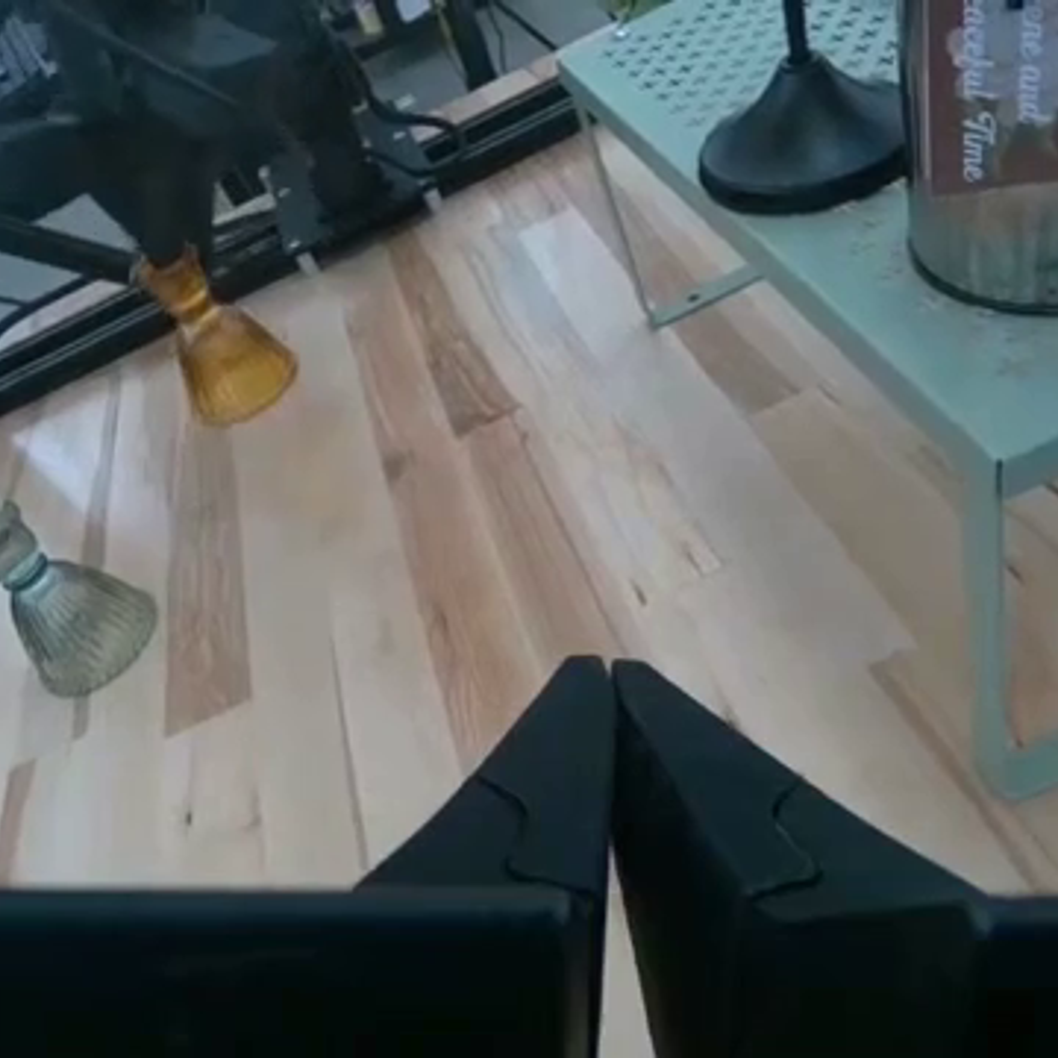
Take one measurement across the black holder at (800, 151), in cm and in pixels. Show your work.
Physical size ≈ 4.7 cm
Opposite edges: (757, 100), (891, 179)
Size in pixels = √((891 - 757)² + (179 - 100)²) = 156 px
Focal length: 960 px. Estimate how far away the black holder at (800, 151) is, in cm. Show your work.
Distance from the camera = focal length · physical size / size in pixels = 960 · 4.7 / 156 = 28.9 cm
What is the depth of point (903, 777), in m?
0.308
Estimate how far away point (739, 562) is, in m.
0.390
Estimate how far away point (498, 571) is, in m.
0.436
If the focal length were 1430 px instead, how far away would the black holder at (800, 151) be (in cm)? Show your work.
Distance from the camera = focal length · physical size / size in pixels = 1430 · 4.7 / 156 = 43.1 cm
